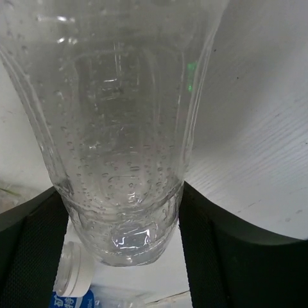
Q1. Estimate how far the white cap located at (x=73, y=269) sits to the left or right of the gripper tips. In centimetres, please.
A1. left by 4.0 cm

Q2. Give me the range from the camera to the white cap located at (x=73, y=269). In centimetres, please.
A2. roughly 18.7 cm

